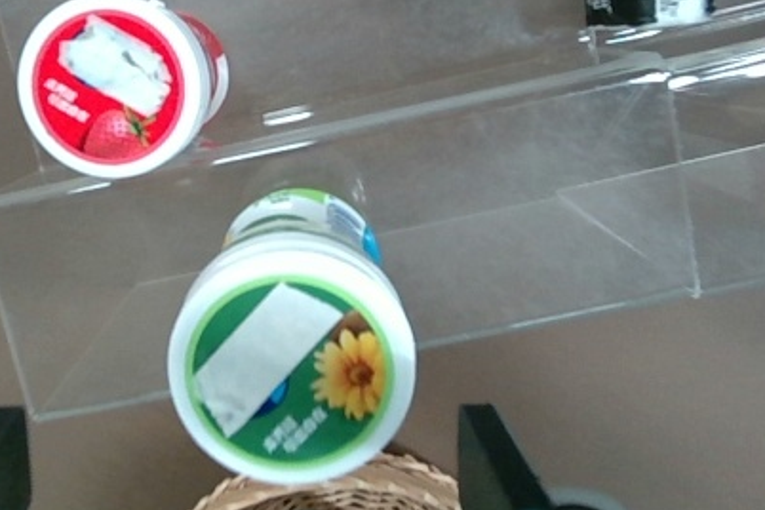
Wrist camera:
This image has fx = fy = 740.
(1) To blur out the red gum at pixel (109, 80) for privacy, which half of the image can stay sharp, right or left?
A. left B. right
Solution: B.
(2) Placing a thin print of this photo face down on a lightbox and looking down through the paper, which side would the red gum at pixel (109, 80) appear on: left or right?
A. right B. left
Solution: A.
